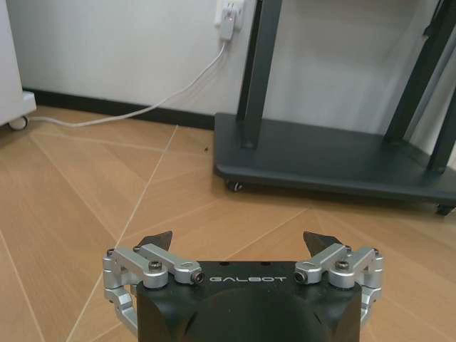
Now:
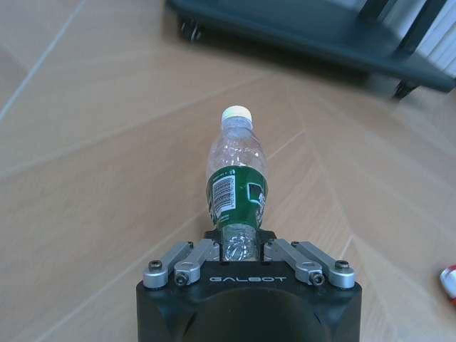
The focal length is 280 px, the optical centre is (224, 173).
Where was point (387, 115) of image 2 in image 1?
[431, 237]
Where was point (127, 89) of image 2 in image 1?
[184, 248]
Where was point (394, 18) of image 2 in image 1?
[419, 139]
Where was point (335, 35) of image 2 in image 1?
[358, 170]
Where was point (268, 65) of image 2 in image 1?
[303, 202]
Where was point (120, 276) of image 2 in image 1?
out of view
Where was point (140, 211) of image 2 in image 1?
out of view
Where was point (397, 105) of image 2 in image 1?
[442, 223]
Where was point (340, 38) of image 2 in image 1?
[364, 173]
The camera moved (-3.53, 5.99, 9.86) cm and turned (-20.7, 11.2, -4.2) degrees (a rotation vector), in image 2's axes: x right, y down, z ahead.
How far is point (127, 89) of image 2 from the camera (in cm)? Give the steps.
In image 1: (184, 248)
Lens distortion: small
With the camera's turn undone = (184, 248) rotated by (20.7, -11.2, 4.2) degrees = (125, 141)
Parallax in y = 141 - 89 = 52 px
Pixels from centre = 141 - 173 = -32 px
Depth = (focal length × move down - pixels from centre × move ahead) / parallax = (280 × 5.99 - (-32) × 9.86) / 52 = (1677.2 - (-315.52)) / 52 = 1992.72 / 52 = 38.3 cm
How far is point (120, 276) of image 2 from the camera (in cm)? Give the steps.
In image 1: out of view, so can't triangulate
Estimated depth ≈ 21.8 cm
